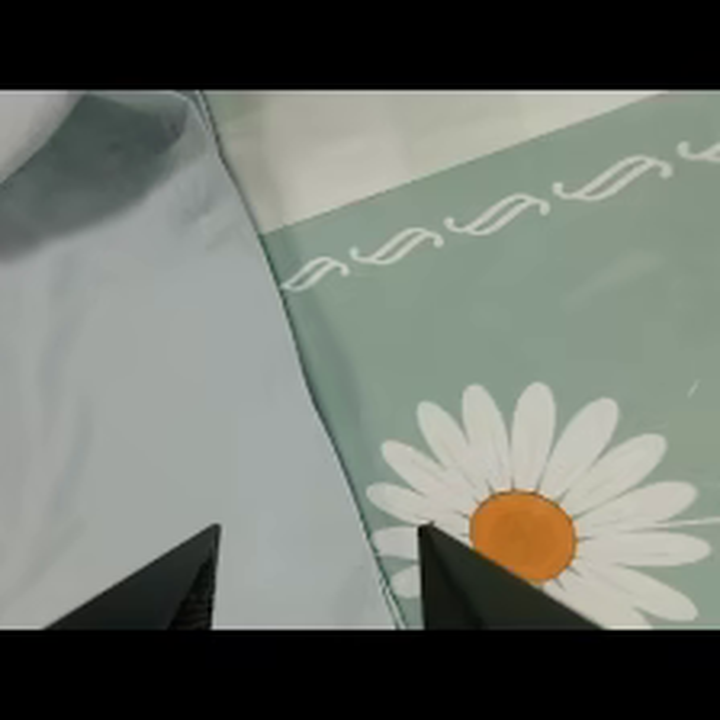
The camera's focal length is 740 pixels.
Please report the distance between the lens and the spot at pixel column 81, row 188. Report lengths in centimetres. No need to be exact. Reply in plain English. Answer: The distance between the lens and the spot at pixel column 81, row 188 is 30 cm.
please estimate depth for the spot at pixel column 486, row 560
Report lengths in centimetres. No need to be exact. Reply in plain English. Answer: The distance between the lens and the spot at pixel column 486, row 560 is 17 cm.
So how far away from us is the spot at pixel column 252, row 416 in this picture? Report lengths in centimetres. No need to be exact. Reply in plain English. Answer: From the lens, the spot at pixel column 252, row 416 is about 31 cm away.
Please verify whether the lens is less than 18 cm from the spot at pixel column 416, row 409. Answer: No.
